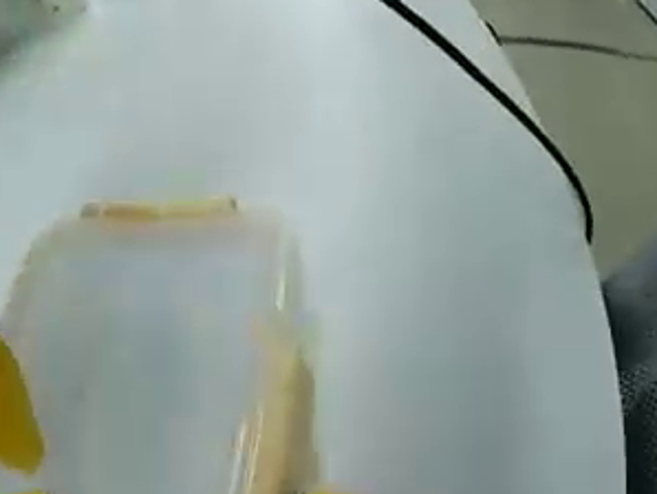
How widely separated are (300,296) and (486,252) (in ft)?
0.316

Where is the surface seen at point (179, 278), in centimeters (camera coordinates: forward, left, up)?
(23.3, 7.7, -1.6)

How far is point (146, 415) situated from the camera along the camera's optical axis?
0.619 ft

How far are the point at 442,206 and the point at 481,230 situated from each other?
2.6cm

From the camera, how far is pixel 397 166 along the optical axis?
10.48 inches

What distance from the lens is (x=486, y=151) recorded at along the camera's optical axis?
0.881ft

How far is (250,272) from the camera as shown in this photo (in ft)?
0.760

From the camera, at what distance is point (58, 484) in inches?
6.59

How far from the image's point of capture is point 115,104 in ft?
1.112

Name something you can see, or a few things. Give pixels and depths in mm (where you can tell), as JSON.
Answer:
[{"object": "black cable", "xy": [428, 31]}, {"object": "white worktop", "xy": [382, 166], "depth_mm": 267}]

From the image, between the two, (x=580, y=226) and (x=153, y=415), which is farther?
(x=580, y=226)

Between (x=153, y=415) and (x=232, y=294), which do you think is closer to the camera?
(x=153, y=415)

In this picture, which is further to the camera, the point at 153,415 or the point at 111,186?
the point at 111,186

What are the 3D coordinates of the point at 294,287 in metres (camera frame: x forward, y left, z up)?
(0.224, 0.016, -0.019)

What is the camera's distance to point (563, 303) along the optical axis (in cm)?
20.8

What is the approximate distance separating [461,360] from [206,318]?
0.399 feet

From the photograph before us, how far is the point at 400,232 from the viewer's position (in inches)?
9.41

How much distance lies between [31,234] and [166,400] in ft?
0.532
